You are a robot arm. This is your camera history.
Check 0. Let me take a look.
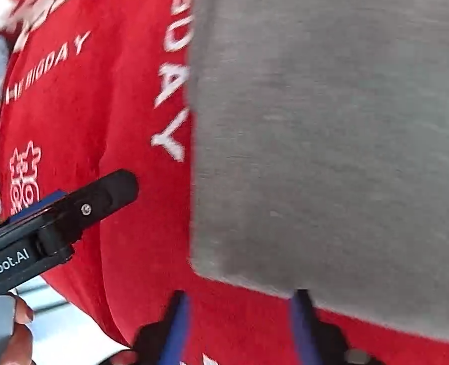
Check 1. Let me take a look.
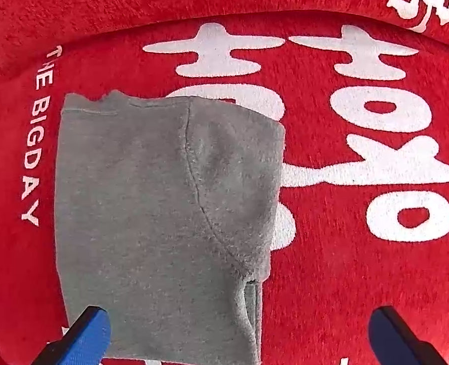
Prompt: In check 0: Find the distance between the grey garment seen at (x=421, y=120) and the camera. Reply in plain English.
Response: 3.7 inches.

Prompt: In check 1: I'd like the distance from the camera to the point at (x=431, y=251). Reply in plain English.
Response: Roughly 10.8 inches.

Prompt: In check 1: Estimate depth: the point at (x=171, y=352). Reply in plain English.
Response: Close to 9.5 inches.

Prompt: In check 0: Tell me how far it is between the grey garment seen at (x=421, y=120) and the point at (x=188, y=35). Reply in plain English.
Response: Around 6.0 inches.

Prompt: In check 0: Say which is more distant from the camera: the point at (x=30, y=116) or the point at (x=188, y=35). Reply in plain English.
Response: The point at (x=30, y=116) is further.

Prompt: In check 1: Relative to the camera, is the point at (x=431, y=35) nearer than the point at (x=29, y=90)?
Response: Yep.

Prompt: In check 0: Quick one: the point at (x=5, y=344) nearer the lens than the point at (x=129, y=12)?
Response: Yep.

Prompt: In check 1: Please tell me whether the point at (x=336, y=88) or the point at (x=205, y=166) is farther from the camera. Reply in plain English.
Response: The point at (x=336, y=88) is more distant.

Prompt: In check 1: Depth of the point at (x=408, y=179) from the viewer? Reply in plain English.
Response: 11.6 inches.

